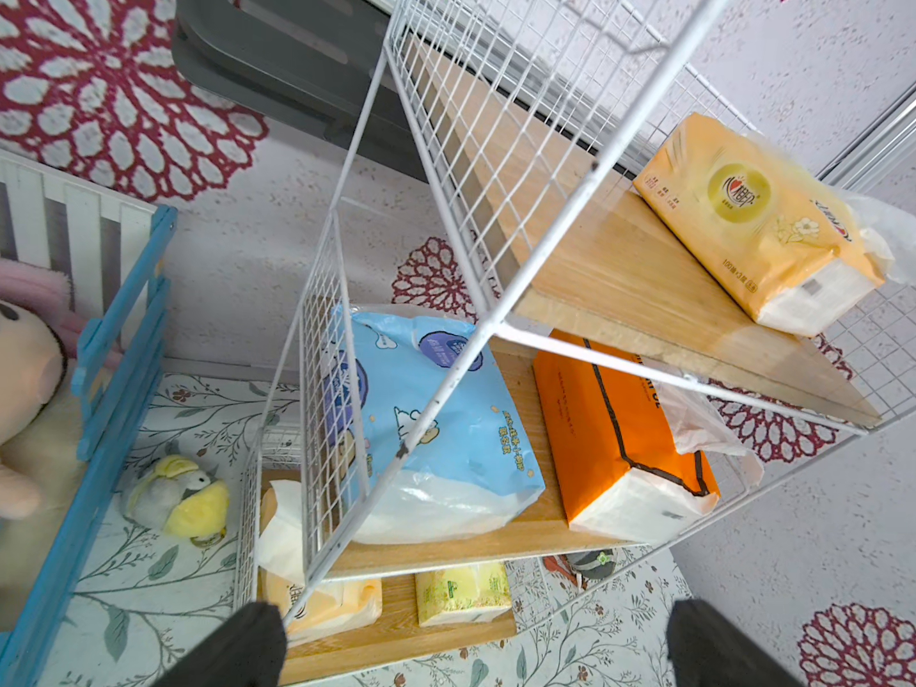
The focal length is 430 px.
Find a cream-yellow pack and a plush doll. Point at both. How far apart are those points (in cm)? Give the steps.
Cream-yellow pack: pixel (766, 225), depth ≈ 22.5 cm
Plush doll: pixel (178, 502), depth ≈ 36.6 cm
Difference in the image plane ≈ 44.4 cm
Depth difference = 36.6 − 22.5 = 14.1 cm
Distance = √(difference in the image plane² + depth difference²) = √(44.4² + 14.1²) = 46.6 cm
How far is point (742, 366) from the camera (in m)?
0.17
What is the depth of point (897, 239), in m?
0.26
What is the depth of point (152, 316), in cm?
37.3
